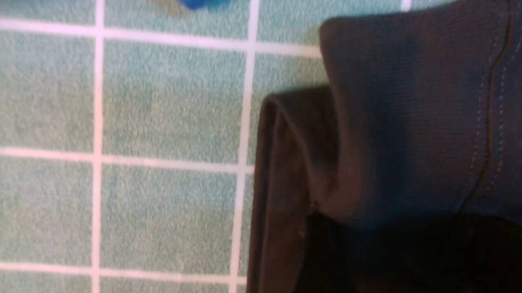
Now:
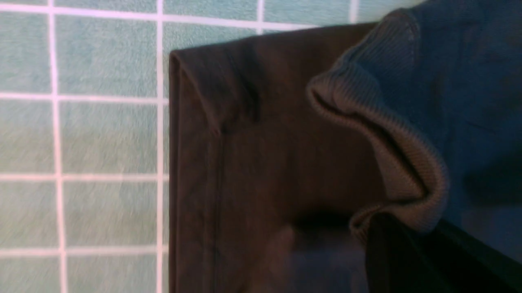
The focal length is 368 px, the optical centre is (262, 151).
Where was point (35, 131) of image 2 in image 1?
[68, 202]
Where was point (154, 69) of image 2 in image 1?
[238, 122]
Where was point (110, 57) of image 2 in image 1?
[177, 104]
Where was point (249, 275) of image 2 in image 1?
out of view
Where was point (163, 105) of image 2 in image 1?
[246, 174]
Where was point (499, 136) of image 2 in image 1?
out of view
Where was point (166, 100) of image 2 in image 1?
[250, 166]
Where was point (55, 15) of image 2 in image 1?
[105, 40]
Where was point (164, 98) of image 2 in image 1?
[247, 165]
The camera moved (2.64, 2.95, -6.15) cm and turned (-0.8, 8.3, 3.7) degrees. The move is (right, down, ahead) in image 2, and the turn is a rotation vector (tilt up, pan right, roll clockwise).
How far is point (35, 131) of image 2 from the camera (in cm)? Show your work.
In image 1: (68, 202)
Lens distortion: small
Without the rotation = (68, 202) rotated by (0.8, -8.3, -3.7) degrees = (-2, 217)
Shift in y = 217 - 131 = 86 px
Pixels from centre = 217 - 151 = 66 px
Depth = (focal length · move down - pixels from centre · move ahead) / shift = (368 · 2.95 - 66 · (-6.15)) / 86 = (1085.6 - (-405.9)) / 86 = 1491.5 / 86 = 17.3 cm
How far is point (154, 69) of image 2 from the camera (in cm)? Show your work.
In image 1: (238, 122)
Lens distortion: small
Without the rotation = (238, 122) rotated by (0.8, -8.3, -3.7) degrees = (181, 120)
Shift in y = 120 - 69 = 51 px
Pixels from centre = 120 - 151 = -31 px
Depth = (focal length · move down - pixels from centre · move ahead) / shift = (368 · 2.95 - (-31) · (-6.15)) / 51 = (1085.6 - 190.65) / 51 = 894.95 / 51 = 17.5 cm
